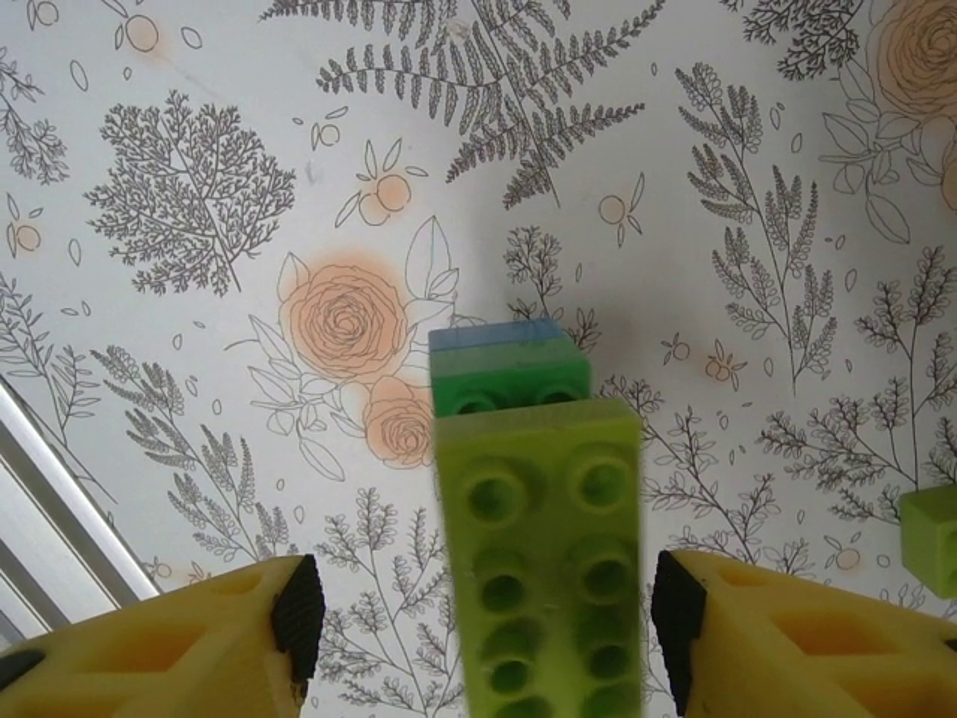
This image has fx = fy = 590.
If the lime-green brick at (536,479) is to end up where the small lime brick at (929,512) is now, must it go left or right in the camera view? right
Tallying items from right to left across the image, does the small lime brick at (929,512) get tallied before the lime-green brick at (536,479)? yes
